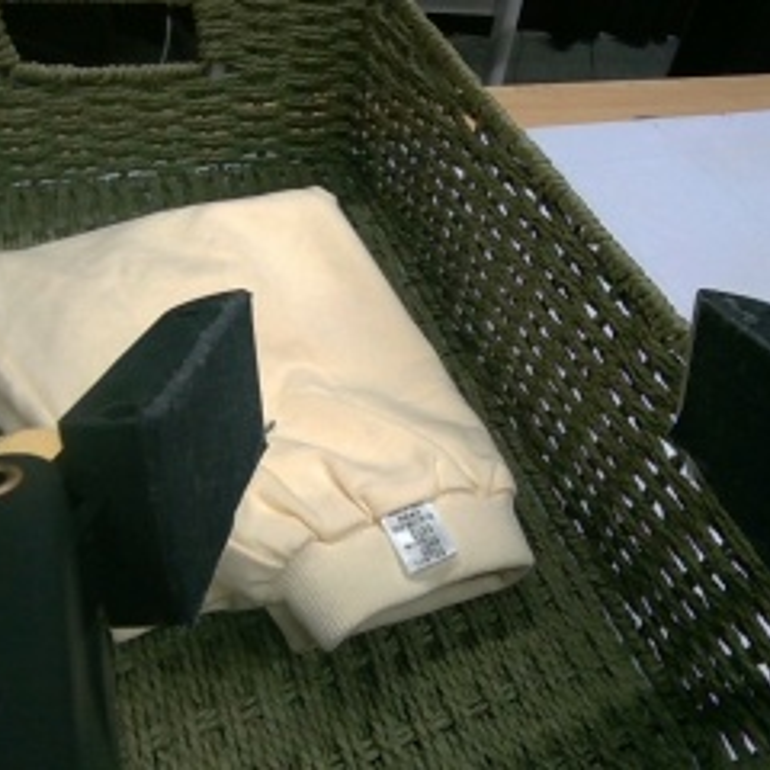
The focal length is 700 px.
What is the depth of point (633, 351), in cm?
22.2
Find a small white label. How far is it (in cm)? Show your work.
Pixel: (421, 537)
Edges: (405, 509), (434, 566)
Size in the image = √((434 - 405)² + (566 - 509)²) = 64 px
Actual size ≈ 2.1 cm
Depth = focal length · actual size / size in the image = 700 · 2.1 / 64 = 23.0 cm
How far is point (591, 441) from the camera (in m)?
0.255
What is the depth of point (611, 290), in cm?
22.7
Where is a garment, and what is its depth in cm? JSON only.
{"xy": [312, 319], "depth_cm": 28.7}
